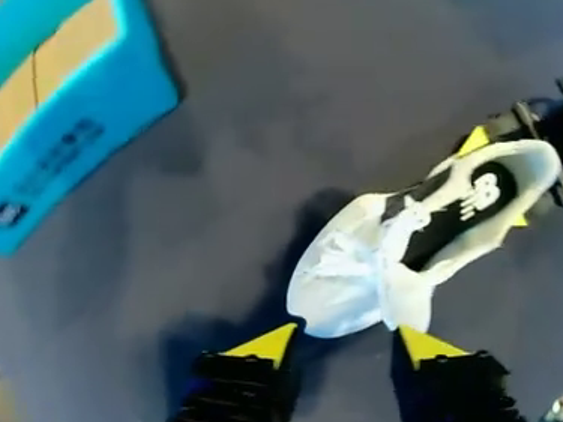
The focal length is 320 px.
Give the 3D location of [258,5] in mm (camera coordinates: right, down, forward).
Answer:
(-43, -264, 352)

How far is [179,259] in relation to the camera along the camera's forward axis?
33.7 centimetres

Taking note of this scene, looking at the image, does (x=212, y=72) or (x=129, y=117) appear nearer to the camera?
(x=129, y=117)

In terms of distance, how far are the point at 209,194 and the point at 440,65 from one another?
318 mm

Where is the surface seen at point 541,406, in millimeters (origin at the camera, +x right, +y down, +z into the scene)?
(363, 303, 284)

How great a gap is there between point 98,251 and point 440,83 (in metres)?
0.47

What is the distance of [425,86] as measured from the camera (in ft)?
1.08

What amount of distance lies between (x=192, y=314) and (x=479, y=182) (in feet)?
1.12

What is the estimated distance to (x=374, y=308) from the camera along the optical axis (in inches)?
10.08

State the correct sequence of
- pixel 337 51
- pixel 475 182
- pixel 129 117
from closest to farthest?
pixel 475 182 → pixel 129 117 → pixel 337 51

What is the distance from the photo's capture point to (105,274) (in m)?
0.34

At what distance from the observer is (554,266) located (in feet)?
0.99

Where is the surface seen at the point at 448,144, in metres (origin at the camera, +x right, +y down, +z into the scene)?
(0.190, -0.077, 0.324)

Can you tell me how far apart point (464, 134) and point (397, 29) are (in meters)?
0.16

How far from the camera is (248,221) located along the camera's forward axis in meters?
0.33

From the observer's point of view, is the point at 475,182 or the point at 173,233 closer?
the point at 475,182

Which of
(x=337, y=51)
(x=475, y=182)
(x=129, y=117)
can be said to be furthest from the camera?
(x=337, y=51)

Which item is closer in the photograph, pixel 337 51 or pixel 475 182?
pixel 475 182

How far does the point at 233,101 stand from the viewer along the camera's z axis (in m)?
0.34

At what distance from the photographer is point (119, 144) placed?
0.34 meters

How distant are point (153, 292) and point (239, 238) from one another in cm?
12.2

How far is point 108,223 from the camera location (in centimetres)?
34.6

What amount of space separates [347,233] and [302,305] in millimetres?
75
